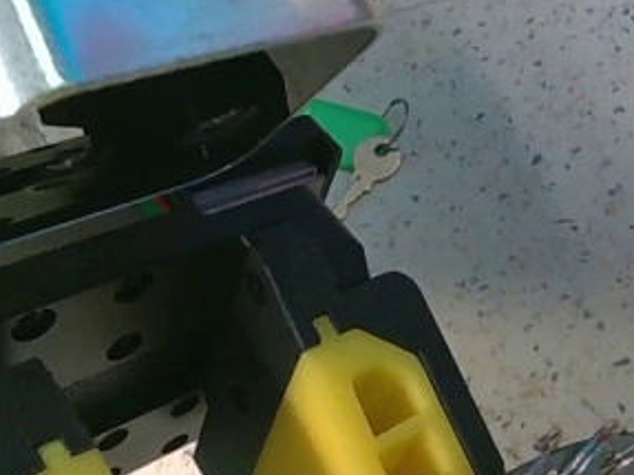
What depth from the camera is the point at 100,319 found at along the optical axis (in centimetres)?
12.7

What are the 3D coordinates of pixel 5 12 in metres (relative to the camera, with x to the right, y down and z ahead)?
(-0.026, -0.019, 0.072)

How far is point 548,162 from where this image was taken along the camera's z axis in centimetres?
27.1

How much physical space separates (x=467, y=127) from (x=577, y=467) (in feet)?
0.62

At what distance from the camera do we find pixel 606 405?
22.5cm

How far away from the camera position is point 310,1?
0.08 m

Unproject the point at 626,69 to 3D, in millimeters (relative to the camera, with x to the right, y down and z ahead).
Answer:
(97, -53, 277)

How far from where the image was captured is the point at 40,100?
0.07 metres

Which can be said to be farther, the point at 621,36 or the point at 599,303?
the point at 621,36

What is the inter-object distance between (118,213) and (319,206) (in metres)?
0.04

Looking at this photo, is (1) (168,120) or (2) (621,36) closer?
(1) (168,120)

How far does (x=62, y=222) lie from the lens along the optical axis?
0.412ft

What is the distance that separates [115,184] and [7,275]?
20mm

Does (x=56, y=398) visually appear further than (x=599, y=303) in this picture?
No

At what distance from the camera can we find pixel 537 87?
0.943 ft

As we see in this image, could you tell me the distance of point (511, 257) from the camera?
259 mm

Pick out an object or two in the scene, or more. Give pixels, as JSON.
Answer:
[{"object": "green key", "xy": [350, 142]}]

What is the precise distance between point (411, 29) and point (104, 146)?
0.24m
